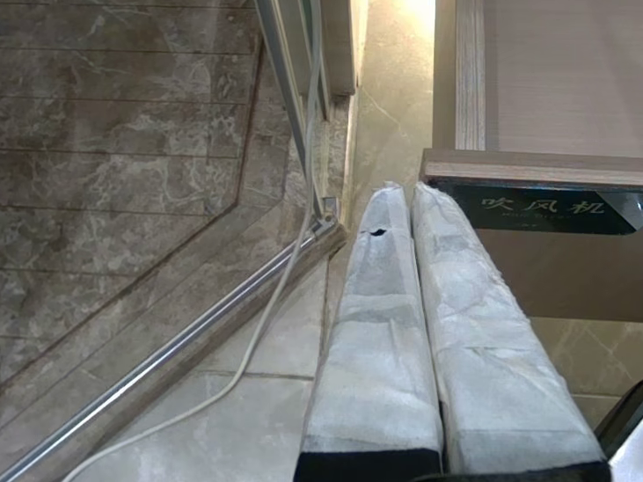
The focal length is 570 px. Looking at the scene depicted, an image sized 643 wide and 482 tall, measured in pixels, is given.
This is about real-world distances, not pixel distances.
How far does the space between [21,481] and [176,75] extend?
49.9cm

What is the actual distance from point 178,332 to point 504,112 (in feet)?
1.302

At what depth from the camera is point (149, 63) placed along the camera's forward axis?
30.05 inches

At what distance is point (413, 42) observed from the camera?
2.525ft

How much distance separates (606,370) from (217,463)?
42.4 centimetres

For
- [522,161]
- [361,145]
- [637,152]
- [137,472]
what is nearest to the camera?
[522,161]

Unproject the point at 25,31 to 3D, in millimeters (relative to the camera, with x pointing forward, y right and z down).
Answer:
(796, -403, -288)

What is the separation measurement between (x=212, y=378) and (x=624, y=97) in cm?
48.0

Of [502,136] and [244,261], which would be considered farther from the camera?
[244,261]

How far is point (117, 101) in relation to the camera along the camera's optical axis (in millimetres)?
742

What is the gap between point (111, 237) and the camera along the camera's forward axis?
666mm

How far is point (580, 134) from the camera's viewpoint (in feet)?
1.392

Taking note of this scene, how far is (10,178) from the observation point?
2.314 ft

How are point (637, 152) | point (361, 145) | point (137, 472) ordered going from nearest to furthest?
point (637, 152) → point (137, 472) → point (361, 145)

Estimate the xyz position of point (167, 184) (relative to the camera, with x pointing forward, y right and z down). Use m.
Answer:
(0.691, -0.183, -0.067)

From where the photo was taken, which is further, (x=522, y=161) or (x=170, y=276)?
(x=170, y=276)

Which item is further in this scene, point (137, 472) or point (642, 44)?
point (137, 472)

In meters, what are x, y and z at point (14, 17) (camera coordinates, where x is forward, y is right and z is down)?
(0.807, -0.424, -0.311)

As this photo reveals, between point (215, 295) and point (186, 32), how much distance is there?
383 millimetres

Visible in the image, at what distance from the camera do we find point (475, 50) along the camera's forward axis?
0.301 metres

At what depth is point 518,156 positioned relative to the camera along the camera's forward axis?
0.210m

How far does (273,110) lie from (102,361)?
360mm

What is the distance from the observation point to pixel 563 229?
0.245 m
